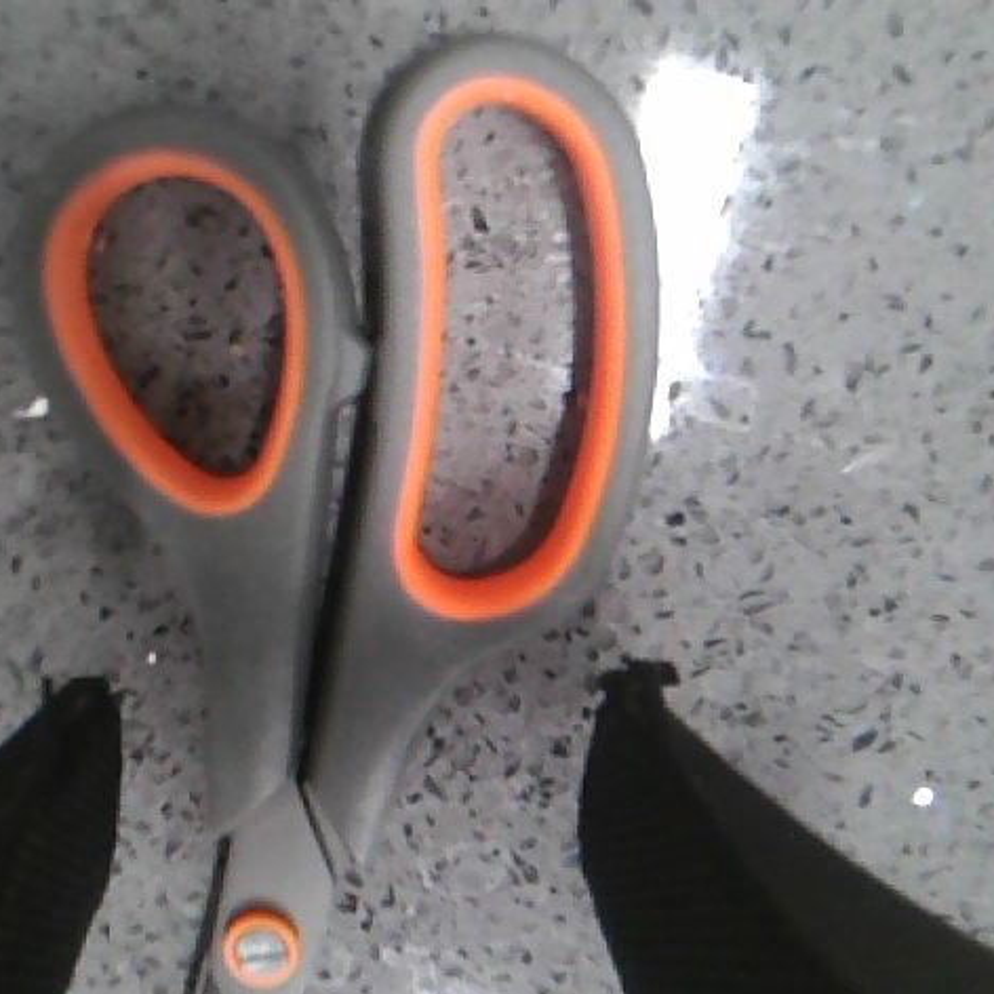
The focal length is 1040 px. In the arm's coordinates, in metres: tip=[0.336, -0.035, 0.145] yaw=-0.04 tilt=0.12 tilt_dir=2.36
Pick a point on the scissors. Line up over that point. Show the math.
Scissors: at (335, 637)
Spot straight below the gripper: (364, 684)
Offset right in the picture ≈ -0.004 m
Offset up in the picture ≈ 0.005 m
Picture right, in the arm's axes = (cos(yaw), sin(yaw)) = (cos(-0.04), sin(-0.04)) = (0.999, -0.040)
Picture up, in the arm's axes = (-sin(yaw), cos(yaw)) = (0.040, 0.999)
Move = offset right × picture right + offset up × picture up = -0.004 × (0.999, -0.040) + 0.005 × (0.040, 0.999) = (-0.004, 0.005) m
Target = tip + move = (0.336, -0.035) + (-0.004, 0.005) = (0.332, -0.030) m
Length of the move = √((-0.004)² + 0.005²) = 0.006 m
Lined up before moving (within 0.02 m)? 0.006 < 0.02, so yes
